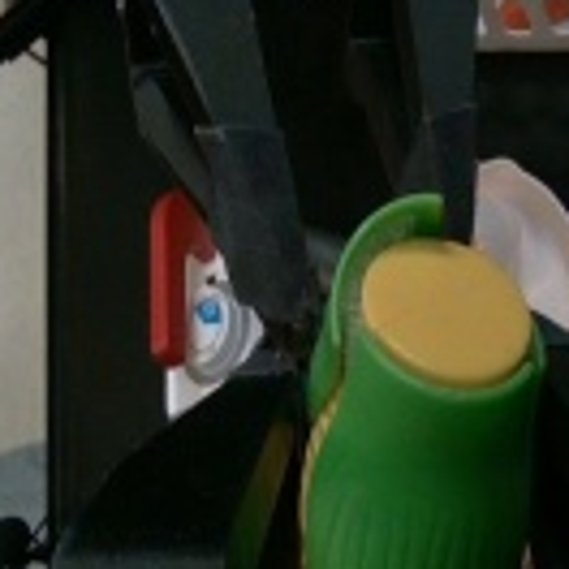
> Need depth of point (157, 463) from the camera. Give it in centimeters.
9.2 cm
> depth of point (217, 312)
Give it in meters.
0.403 m
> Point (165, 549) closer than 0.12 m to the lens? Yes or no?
Yes
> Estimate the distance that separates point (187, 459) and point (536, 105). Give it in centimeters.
32.3 cm
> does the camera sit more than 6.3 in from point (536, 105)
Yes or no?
Yes
